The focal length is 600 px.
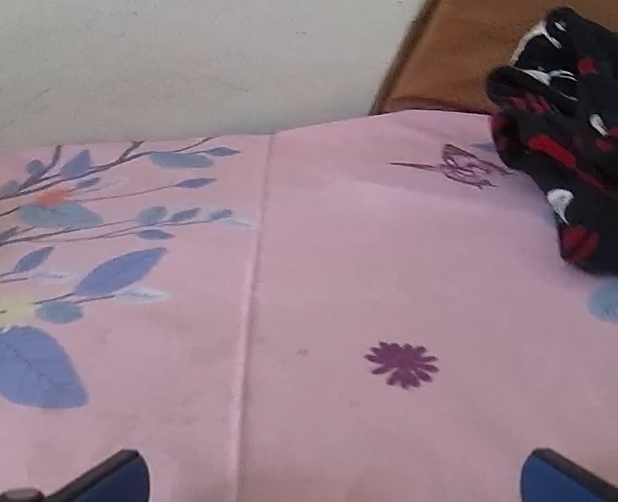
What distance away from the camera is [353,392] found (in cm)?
20.1

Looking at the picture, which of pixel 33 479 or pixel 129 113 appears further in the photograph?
pixel 129 113

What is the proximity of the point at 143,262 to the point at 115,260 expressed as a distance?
0.053 feet

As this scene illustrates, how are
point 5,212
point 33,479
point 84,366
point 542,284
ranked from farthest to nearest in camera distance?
point 5,212, point 542,284, point 84,366, point 33,479

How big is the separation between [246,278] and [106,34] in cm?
27.3

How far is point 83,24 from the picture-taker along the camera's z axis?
1.368 ft

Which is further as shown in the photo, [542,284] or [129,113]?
[129,113]

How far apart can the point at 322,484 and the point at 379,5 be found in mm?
378

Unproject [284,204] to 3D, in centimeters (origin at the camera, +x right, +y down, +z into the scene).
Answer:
(-1.4, -2.7, 33.9)

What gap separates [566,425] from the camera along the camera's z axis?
18.1 centimetres

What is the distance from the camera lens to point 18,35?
413 mm

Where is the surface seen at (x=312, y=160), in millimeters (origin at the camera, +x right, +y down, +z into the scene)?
(2, -61, 395)

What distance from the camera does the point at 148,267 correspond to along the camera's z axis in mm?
283

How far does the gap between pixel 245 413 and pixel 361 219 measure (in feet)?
0.490

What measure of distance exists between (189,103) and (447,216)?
0.803 feet

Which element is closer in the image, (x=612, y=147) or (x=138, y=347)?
(x=138, y=347)

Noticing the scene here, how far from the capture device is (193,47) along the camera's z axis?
1.436ft

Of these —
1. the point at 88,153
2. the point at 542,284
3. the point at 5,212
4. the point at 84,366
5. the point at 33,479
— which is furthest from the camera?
the point at 88,153

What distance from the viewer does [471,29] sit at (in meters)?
0.433

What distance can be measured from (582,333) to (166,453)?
0.169 m

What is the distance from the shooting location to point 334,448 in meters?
0.178

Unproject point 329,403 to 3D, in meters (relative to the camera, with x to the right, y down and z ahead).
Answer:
(0.007, 0.052, 0.197)

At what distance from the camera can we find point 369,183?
13.92 inches
